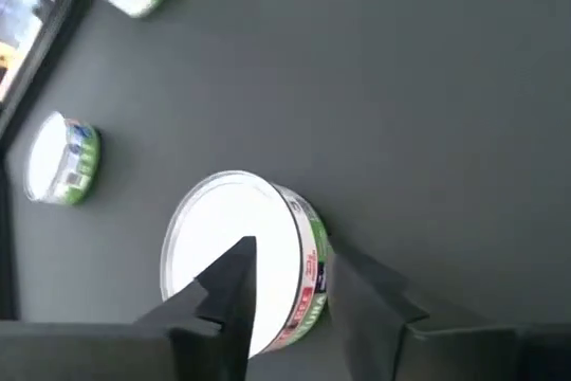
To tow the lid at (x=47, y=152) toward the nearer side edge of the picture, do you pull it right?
no
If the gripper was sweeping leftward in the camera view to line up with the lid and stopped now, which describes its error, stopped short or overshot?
stopped short
